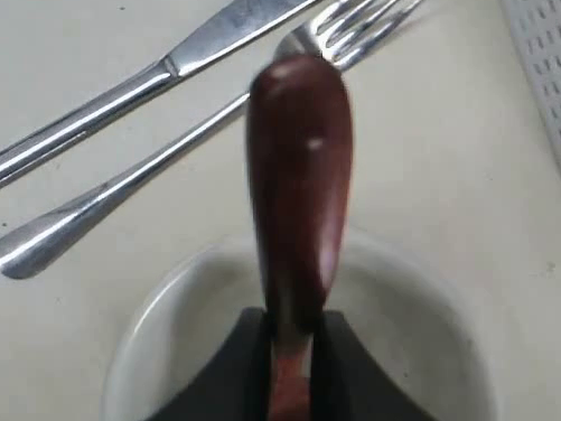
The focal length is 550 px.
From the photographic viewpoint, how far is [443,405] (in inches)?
7.78

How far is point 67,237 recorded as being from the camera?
0.223 m

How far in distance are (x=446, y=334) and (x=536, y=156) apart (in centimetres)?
9.7

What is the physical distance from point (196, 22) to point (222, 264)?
0.344 feet

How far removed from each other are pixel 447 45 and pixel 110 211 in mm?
156

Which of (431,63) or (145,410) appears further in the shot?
(431,63)

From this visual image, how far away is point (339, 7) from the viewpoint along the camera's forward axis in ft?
0.749

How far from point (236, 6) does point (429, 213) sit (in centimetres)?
11.7

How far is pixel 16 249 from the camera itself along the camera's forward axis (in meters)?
0.222

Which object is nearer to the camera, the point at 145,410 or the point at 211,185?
the point at 145,410

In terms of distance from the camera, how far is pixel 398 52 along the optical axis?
9.13 inches

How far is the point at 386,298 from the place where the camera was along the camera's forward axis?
208 millimetres

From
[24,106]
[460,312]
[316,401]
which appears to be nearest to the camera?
[316,401]

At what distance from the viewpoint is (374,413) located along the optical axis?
0.076 meters

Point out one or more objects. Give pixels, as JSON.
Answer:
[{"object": "red-brown spoon", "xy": [299, 156]}]

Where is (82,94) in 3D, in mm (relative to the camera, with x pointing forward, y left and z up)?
(223, 80, 47)

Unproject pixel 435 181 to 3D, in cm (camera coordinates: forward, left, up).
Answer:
(23.4, -6.5, 1.2)

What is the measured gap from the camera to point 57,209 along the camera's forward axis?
0.223 metres
